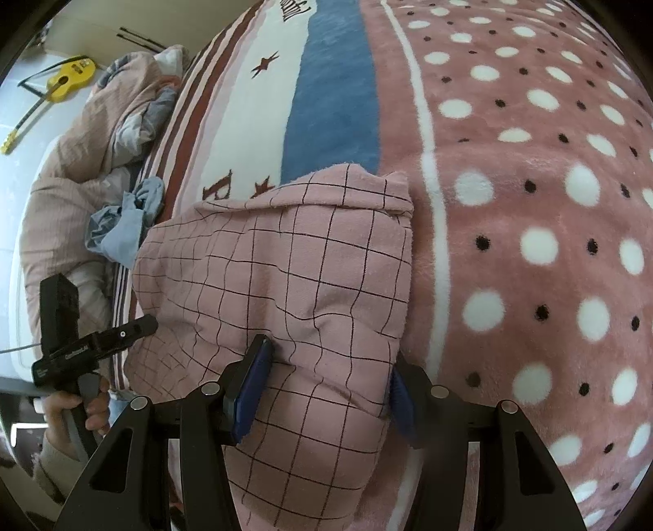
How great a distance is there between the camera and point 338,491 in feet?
0.252

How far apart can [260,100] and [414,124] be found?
18.8 centimetres

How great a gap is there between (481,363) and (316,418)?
7.4cm

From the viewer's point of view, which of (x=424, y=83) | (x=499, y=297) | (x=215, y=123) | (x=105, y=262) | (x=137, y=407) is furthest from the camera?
(x=105, y=262)

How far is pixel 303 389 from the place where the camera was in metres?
0.099

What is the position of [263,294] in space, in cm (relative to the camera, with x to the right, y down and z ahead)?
(-2.9, 0.8, 12.4)

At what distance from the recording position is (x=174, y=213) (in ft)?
0.962

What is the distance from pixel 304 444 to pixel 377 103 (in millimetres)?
196

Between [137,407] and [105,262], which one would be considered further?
[105,262]

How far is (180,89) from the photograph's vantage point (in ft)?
1.760

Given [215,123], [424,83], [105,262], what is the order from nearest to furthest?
1. [424,83]
2. [215,123]
3. [105,262]

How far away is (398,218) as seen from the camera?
0.109 meters

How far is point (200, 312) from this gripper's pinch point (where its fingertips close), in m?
0.077

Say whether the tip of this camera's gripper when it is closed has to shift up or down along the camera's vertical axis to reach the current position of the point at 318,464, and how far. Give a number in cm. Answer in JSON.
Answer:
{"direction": "down", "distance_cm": 3.9}

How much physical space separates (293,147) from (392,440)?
0.664ft

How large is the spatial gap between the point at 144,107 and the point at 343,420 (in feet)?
2.699

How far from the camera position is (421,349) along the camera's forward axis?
0.106 m

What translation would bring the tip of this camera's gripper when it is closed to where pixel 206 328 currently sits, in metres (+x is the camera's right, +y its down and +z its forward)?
(-0.070, -0.006, 0.010)

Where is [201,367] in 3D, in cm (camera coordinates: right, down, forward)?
(-7.5, 5.7, 13.9)

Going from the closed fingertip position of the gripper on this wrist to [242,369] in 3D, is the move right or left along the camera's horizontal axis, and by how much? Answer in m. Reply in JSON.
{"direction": "left", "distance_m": 0.031}

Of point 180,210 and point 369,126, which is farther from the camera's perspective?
point 180,210

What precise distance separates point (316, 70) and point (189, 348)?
25.7cm

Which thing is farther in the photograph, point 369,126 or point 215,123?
point 215,123

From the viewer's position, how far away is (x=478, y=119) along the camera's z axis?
0.318ft

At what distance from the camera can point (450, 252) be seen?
0.104 meters

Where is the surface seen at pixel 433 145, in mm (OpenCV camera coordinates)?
(61, -72, 113)

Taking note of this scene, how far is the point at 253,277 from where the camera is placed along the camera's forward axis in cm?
12.6
